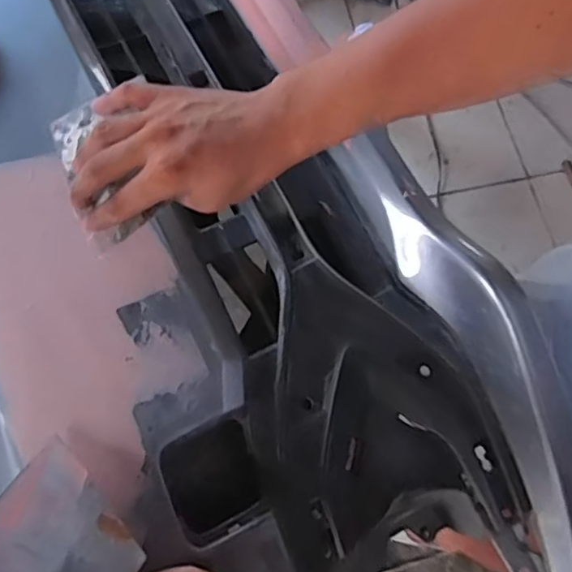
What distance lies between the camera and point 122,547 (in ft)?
1.30

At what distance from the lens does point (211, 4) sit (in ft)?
1.91

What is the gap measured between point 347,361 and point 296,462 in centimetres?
8.2

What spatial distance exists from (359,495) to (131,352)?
21.0 cm

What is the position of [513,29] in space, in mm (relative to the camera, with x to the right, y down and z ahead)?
(131, -149, 337)

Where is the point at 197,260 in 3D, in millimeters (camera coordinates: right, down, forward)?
(-72, -22, 476)

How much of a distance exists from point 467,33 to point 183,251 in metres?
0.26

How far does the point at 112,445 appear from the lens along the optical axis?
0.42 m

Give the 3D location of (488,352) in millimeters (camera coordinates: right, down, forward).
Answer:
(153, 48, 485)

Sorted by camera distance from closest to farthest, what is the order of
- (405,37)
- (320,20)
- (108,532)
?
(405,37) → (108,532) → (320,20)

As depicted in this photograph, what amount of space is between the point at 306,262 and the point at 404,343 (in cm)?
9.8

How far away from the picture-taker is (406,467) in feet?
1.69

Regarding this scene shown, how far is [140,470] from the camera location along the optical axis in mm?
429

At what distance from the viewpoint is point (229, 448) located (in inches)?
19.23

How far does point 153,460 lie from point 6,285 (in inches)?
6.62

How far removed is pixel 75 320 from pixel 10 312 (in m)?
0.05

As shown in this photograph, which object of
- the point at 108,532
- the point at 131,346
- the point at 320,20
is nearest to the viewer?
the point at 108,532

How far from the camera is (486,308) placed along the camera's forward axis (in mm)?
466

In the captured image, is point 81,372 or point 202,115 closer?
point 202,115

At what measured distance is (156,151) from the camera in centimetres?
35.7

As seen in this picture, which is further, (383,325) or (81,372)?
(383,325)

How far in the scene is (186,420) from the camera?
44.0cm

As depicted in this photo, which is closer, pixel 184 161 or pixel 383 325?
pixel 184 161
